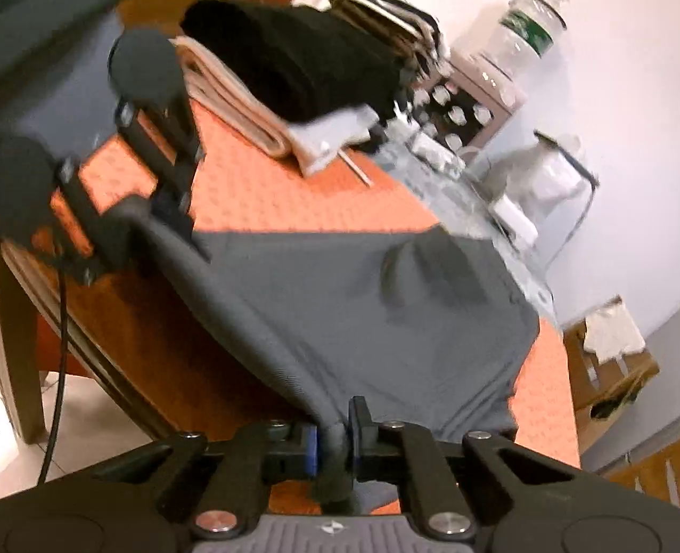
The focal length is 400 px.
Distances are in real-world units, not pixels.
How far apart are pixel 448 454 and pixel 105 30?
0.676 feet

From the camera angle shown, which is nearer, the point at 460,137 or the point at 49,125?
the point at 49,125

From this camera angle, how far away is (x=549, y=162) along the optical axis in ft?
2.935

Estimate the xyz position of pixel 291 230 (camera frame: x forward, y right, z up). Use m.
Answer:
(0.391, -0.048, 0.045)

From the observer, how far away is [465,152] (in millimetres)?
1104

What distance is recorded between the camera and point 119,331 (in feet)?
0.718

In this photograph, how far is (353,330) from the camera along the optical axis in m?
0.310

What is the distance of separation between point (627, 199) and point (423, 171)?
0.854 meters

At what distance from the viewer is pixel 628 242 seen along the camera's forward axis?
46.89 inches

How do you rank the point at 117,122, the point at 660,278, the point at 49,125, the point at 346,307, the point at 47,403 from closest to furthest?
the point at 49,125
the point at 117,122
the point at 346,307
the point at 47,403
the point at 660,278

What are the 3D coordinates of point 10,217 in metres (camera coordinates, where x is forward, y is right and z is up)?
(0.126, -0.140, 0.029)

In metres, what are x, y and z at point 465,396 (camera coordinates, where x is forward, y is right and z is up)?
(0.314, 0.106, -0.100)

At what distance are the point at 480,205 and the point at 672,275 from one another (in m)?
0.922

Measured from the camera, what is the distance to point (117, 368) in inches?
8.29

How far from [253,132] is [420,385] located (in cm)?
37.1

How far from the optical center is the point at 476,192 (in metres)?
1.180

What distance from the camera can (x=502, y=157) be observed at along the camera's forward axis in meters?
1.254

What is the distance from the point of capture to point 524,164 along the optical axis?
1010 millimetres

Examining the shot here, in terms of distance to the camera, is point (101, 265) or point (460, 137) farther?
point (460, 137)

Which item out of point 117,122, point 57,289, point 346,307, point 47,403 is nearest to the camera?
point 117,122

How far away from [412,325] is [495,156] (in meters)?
1.135

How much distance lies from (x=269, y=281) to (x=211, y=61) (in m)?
0.349

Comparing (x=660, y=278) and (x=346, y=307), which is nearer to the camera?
(x=346, y=307)
